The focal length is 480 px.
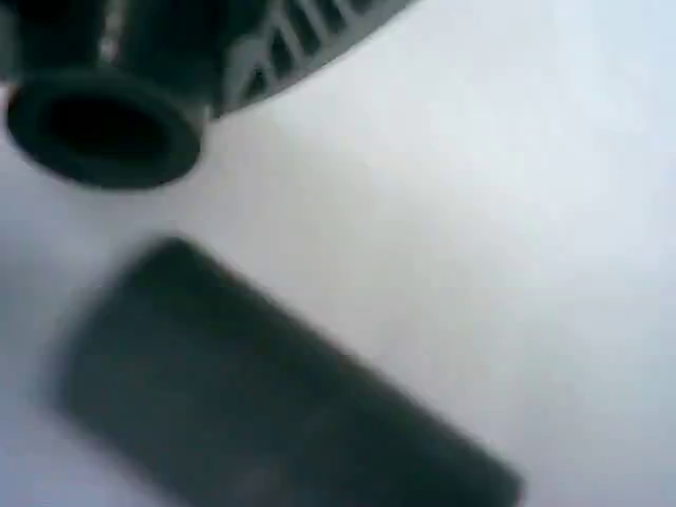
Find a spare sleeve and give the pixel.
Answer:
(275,392)

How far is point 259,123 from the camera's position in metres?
0.13

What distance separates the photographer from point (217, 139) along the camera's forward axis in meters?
0.13
